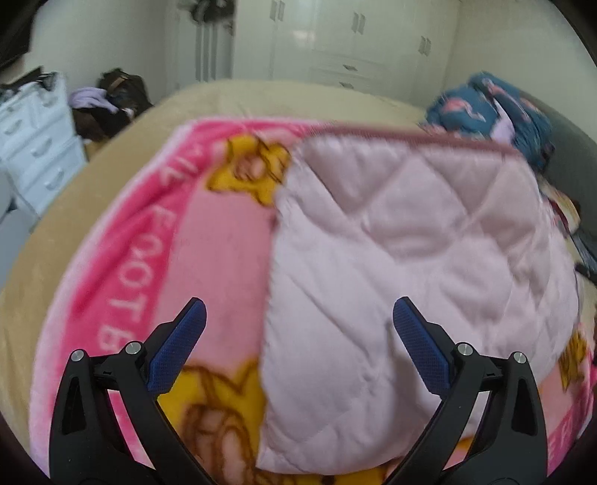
Operator: For the log: distance between the spot at (371, 107) and the spot at (369, 120)? Use centimetres. Number only.
Robot: 30.5
Operator: Camera-to-spot at (226, 134) range? Use centimetres. Number only.
Robot: 42.6
Operator: Which one is closer up, the spot at (371, 107) or the spot at (266, 115)?
Robot: spot at (266, 115)
Operator: How far away from the viewer does the spot at (280, 156) sit? Use centimetres. Number only.
Robot: 40.2
